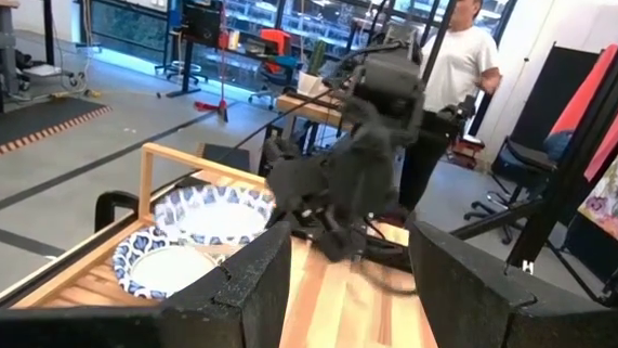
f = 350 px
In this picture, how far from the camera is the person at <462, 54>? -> ~7.2 feet
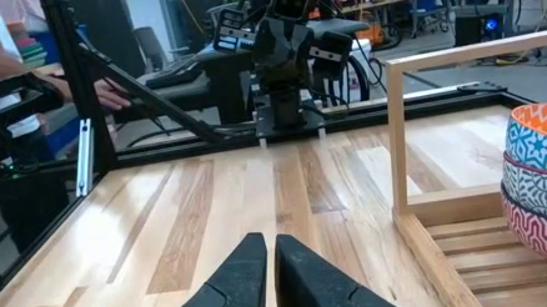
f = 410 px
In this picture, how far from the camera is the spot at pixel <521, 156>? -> ~1.1 feet
